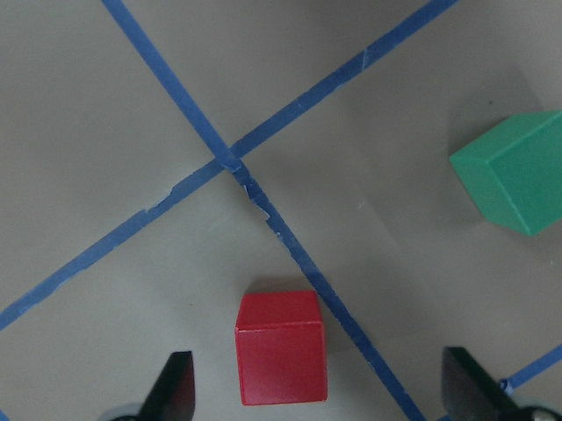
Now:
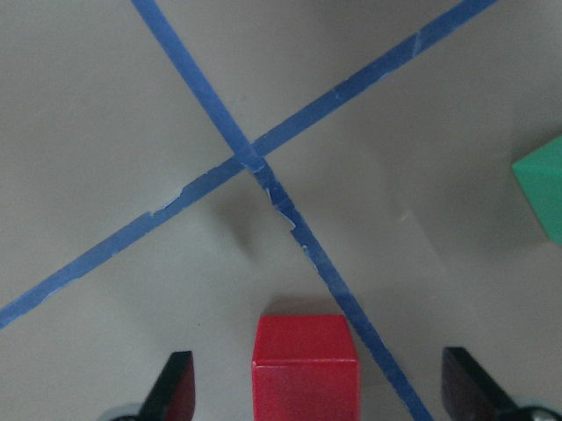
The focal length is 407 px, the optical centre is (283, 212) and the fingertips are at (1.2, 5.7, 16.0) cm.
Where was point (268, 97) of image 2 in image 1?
[242, 108]
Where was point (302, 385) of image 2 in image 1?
[277, 344]
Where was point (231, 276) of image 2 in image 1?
[216, 262]
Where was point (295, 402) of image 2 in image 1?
[272, 359]
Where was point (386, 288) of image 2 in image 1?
[350, 266]
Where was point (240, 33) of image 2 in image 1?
[216, 55]
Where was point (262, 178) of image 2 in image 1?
[239, 177]
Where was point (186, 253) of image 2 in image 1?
[177, 244]
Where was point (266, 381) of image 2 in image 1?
[247, 343]
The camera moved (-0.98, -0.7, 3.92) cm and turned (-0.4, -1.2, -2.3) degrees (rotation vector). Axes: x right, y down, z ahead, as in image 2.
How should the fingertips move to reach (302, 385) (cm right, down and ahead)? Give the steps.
Same point in image 1: (277, 344)
Lens distortion: small
Without the rotation = (277, 344) rotated by (0.4, 1.2, 2.3) degrees = (280, 341)
Shift in y = 341 - 385 = -44 px
Pixels from centre = 341 - 212 = 129 px
Depth = (focal length × move down - pixels from centre × move ahead) / shift = (407 × (-0.7) - 129 × 3.92) / (-44) = (-284.9 - 505.68) / (-44) = -790.58 / (-44) = 18.0 cm
Right of the camera = (x - centre x) × depth / focal length = (302 - 283) × 18.0 / 407 = 0.8 cm
Down from the camera = (y - centre y) × depth / focal length = (385 - 212) × 18.0 / 407 = 7.7 cm
Offset = (right, down, depth) - fingertips = (0.8, 7.7, 18.0) - (1.2, 5.7, 16.0) = (-0.4, 2.0, 2.0) cm
Would the fingertips close on that exact spot? no
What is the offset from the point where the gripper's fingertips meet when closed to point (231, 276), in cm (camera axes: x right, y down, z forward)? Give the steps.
Same point in image 1: (216, 262)
Lens distortion: small
Without the rotation = (216, 262) rotated by (0.4, 1.2, 2.3) degrees = (223, 256)
Shift in y = 256 - 276 = -20 px
Pixels from centre = 256 - 212 = 44 px
Depth = (focal length × move down - pixels from centre × move ahead) / shift = (407 × (-0.7) - 44 × 3.92) / (-20) = (-284.9 - 172.48) / (-20) = -457.38 / (-20) = 22.9 cm
Right of the camera = (x - centre x) × depth / focal length = (231 - 283) × 22.9 / 407 = -2.9 cm
Down from the camera = (y - centre y) × depth / focal length = (276 - 212) × 22.9 / 407 = 3.6 cm
Offset = (right, down, depth) - fingertips = (-2.9, 3.6, 22.9) - (1.2, 5.7, 16.0) = (-4.1, -2.1, 6.9) cm
Would the fingertips close on that exact spot? no
